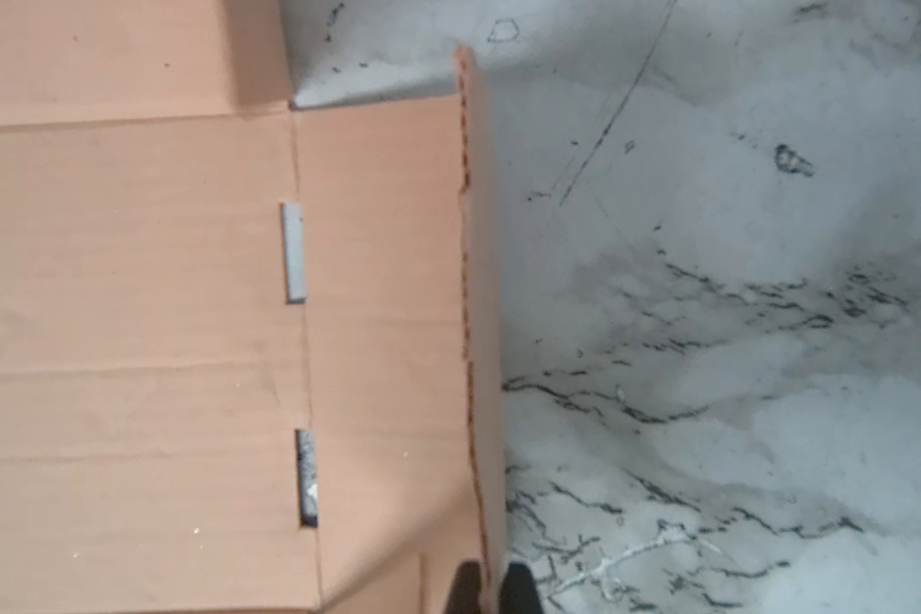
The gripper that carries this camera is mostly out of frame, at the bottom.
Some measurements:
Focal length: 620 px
- How much further along its pointing direction must the tool tip go to reach the level of the box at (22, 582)? Use a full sentence.
- The approach-axis offset between the TCP and the box is 2.5 centimeters.
- How far do the fingertips need to slide left or right to match up with the box? Use a full sentence.
- To line the gripper up with the box, it needs to move 10.3 centimeters left.
